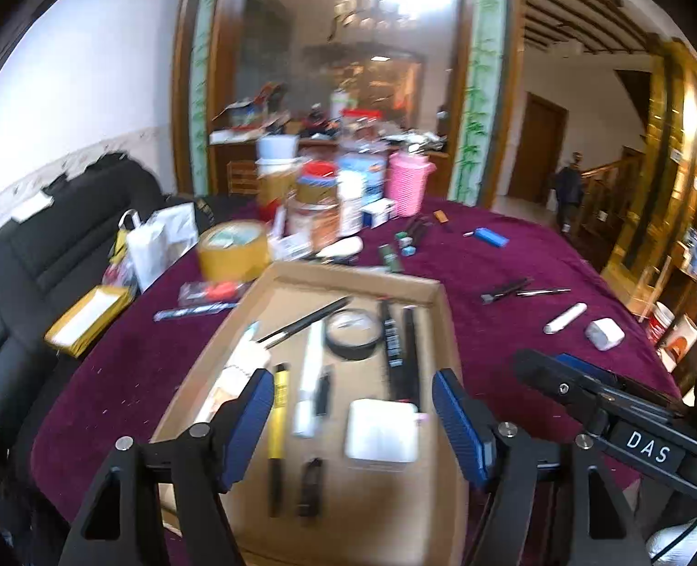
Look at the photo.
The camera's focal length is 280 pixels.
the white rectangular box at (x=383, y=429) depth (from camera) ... 17.9 cm
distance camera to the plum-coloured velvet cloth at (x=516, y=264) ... 48.9 cm
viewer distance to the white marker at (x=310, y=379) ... 23.4 cm
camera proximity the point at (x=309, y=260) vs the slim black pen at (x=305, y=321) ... The slim black pen at (x=305, y=321)
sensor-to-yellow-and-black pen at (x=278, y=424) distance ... 19.6 cm
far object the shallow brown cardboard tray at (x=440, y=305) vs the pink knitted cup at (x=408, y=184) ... The pink knitted cup
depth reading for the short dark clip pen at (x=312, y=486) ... 16.0 cm
